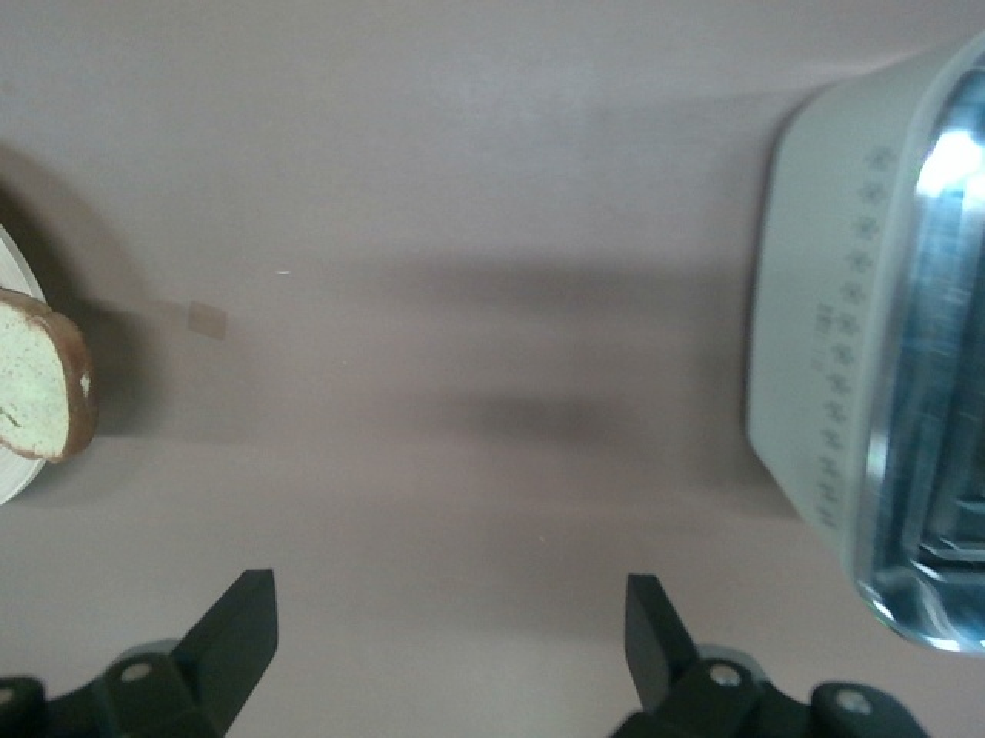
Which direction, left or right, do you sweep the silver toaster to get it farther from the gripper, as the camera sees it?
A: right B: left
A: right
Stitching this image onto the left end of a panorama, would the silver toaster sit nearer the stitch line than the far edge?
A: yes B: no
A: yes
